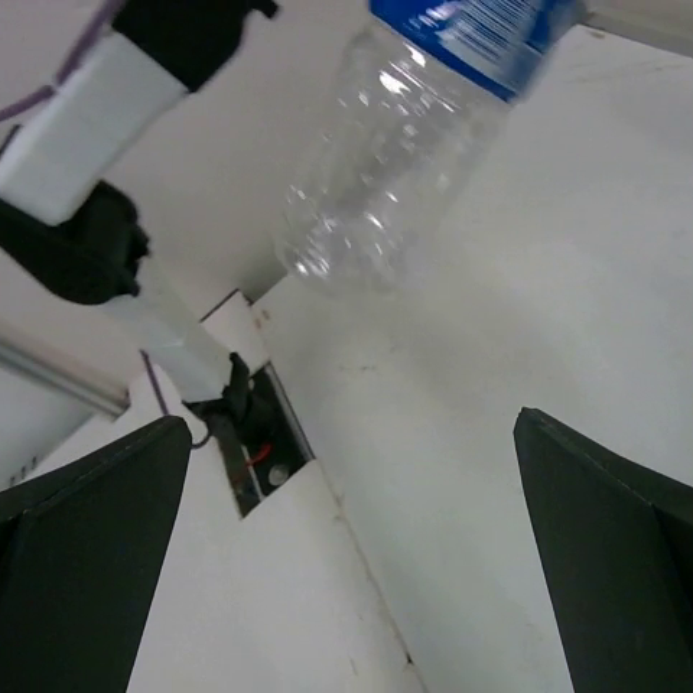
Q1. how far ahead along the gripper direction is the label
A1. 17.8 centimetres

Q2. how far sideways is the label from the tool tip
A2. Right 7.1 centimetres

